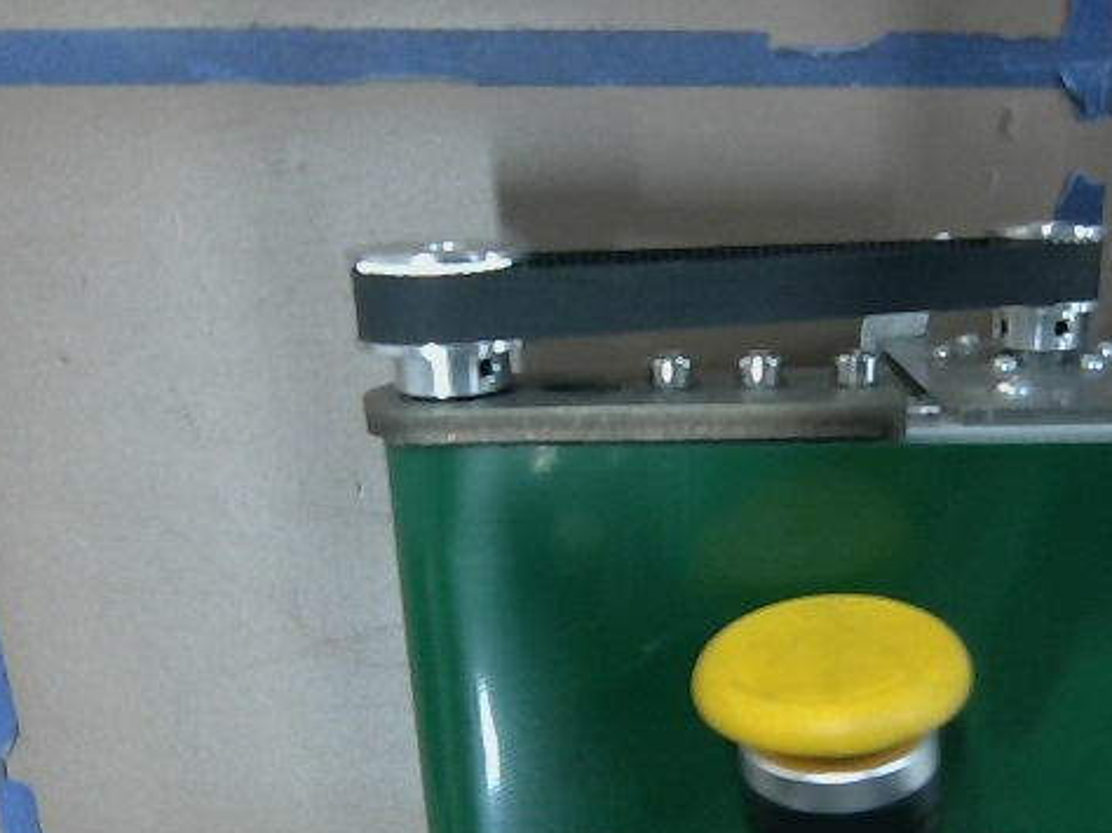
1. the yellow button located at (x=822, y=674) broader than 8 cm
No
